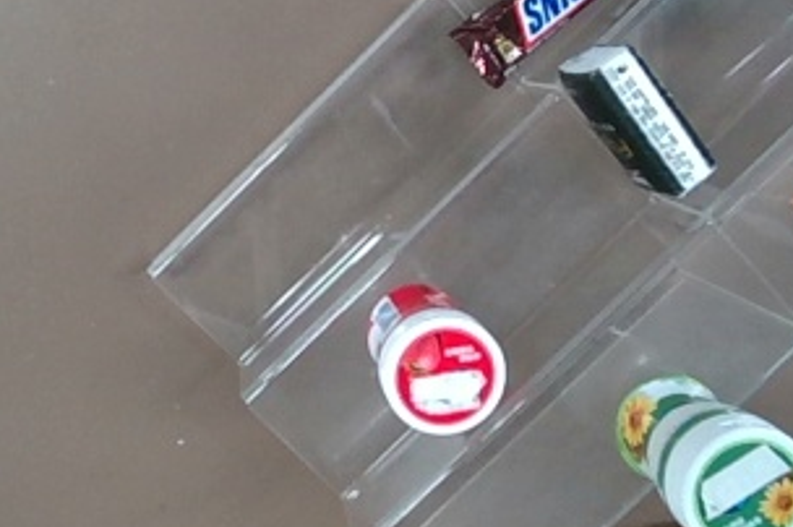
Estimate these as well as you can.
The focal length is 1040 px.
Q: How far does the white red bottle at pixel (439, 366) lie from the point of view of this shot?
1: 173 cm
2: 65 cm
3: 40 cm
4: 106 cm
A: 3
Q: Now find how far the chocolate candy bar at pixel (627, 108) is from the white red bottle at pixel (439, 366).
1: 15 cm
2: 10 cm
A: 1
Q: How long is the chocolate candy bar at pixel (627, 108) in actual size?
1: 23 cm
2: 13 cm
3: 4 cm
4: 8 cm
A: 4
